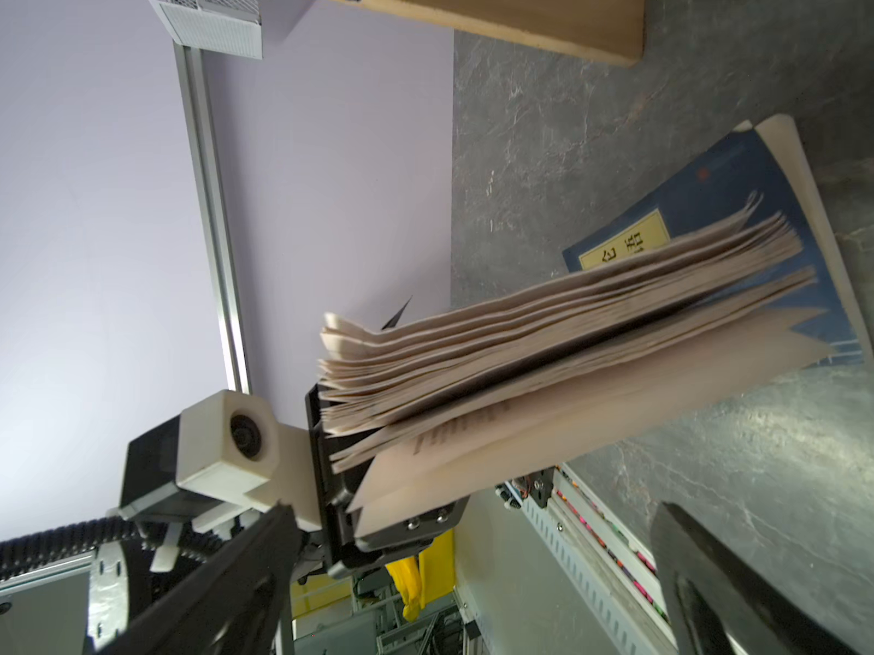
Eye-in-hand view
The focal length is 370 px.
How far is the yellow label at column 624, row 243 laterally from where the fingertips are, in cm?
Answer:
12.8 centimeters right
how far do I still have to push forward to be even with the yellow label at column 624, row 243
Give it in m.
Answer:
About 0.234 meters
